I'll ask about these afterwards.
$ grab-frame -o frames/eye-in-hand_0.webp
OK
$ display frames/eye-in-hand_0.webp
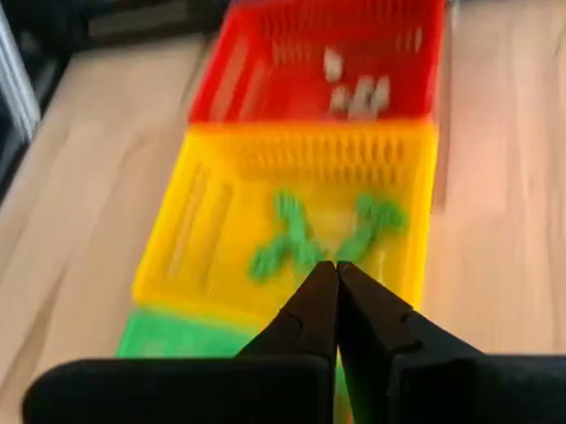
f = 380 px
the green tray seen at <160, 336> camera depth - 20 cm.
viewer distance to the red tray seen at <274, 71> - 32 cm.
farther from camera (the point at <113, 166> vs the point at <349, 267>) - The point at <113, 166>.
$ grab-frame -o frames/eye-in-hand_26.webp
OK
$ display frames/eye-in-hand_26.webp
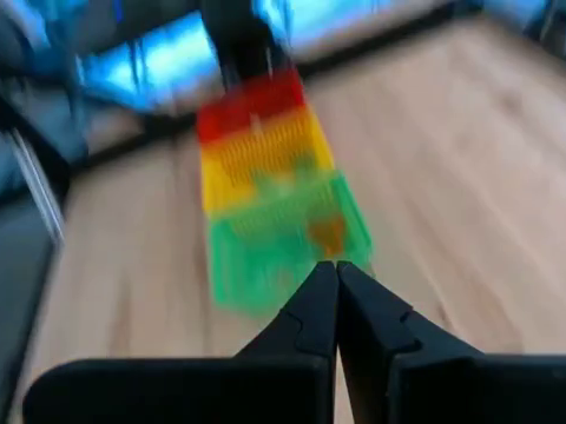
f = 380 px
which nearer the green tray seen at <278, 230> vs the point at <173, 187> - The green tray seen at <278, 230>.
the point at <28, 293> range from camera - 53 cm.
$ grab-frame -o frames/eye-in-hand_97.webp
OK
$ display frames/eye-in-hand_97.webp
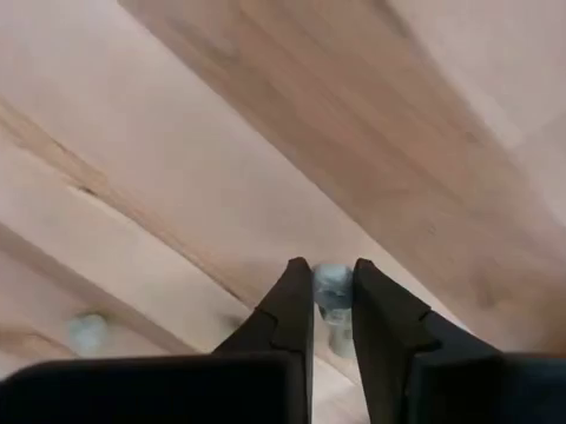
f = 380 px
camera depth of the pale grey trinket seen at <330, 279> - 10 cm.
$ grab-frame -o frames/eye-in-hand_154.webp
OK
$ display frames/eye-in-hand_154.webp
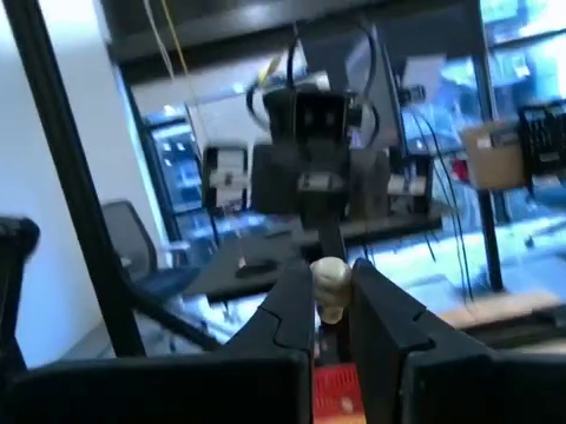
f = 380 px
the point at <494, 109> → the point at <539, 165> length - 163 cm.
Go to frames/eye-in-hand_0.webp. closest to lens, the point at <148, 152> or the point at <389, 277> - The point at <389, 277>.
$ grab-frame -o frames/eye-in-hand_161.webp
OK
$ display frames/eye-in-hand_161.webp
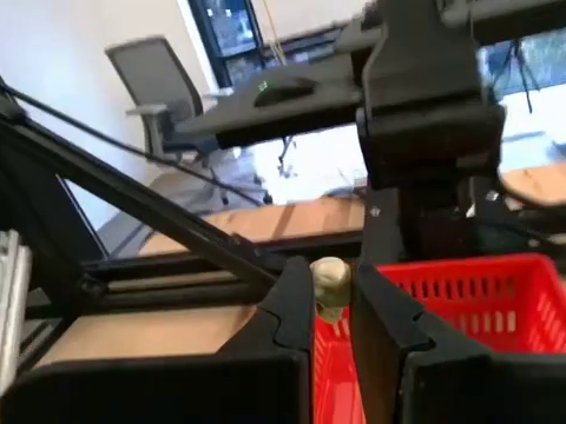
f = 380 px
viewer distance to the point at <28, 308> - 39 cm.
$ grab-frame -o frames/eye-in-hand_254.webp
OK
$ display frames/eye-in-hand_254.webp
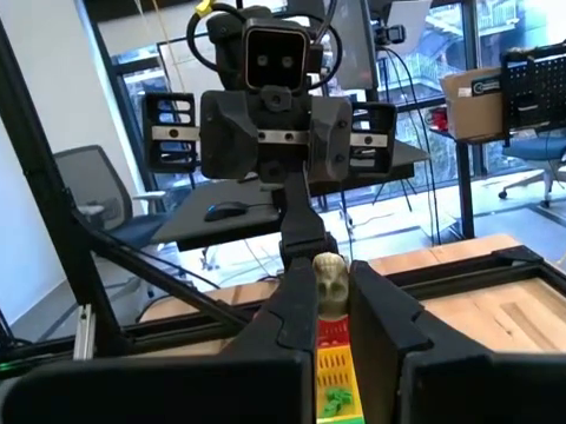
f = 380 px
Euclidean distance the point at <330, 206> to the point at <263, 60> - 329 cm.
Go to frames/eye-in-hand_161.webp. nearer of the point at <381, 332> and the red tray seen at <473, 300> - The point at <381, 332>.
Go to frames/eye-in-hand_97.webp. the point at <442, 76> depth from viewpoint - 9 cm.
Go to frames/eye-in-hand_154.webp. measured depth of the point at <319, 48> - 324 cm.
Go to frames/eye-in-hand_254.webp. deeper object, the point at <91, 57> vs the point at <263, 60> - The point at <91, 57>.
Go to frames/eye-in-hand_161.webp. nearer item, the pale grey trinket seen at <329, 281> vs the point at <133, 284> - The pale grey trinket seen at <329, 281>.
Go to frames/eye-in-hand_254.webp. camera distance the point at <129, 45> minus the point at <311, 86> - 296 cm.
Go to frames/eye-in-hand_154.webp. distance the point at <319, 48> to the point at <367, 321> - 348 cm.
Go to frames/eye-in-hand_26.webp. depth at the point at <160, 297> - 44 cm.
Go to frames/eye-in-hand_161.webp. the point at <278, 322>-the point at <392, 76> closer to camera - The point at <278, 322>.
